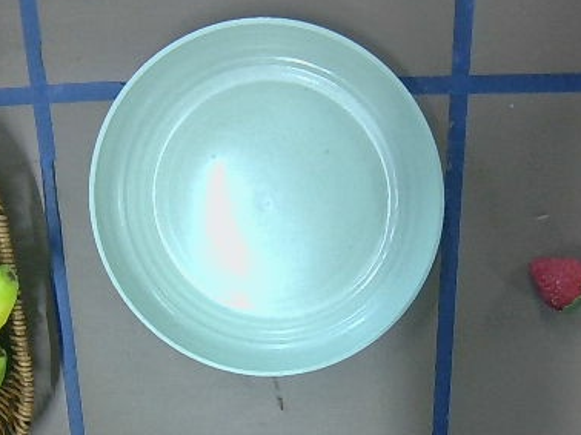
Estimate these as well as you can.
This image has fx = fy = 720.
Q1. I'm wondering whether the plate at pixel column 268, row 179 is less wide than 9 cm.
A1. No.

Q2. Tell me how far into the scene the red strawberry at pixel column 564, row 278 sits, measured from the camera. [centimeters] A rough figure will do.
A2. 40 cm.

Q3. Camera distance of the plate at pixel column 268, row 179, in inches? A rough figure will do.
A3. 16 in.

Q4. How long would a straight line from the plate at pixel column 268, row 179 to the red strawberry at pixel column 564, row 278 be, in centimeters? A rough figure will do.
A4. 18 cm.

